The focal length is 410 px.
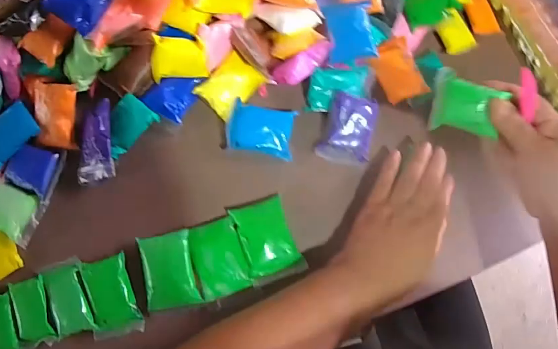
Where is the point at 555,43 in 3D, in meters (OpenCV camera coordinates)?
(0.330, -0.169, 0.403)

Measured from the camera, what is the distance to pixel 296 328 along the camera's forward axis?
1.077 feet

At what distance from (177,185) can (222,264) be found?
0.280ft

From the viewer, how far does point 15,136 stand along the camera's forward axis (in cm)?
34.4

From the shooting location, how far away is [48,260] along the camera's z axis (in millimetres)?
348

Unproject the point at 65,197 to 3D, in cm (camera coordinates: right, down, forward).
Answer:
(-21.4, 1.9, 37.1)

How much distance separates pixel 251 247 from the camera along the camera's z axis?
376mm

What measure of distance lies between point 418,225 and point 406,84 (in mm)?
149

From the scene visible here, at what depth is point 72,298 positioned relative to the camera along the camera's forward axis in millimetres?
340

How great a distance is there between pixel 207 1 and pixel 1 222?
0.947 feet

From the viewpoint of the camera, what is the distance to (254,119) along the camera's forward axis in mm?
395

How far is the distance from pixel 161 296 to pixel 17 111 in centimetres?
23.2

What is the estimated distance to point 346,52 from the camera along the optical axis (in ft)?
1.32

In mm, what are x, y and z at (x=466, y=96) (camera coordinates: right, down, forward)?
(156, -68, 316)

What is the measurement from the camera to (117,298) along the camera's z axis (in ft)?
1.14

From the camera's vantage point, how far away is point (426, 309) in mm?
521
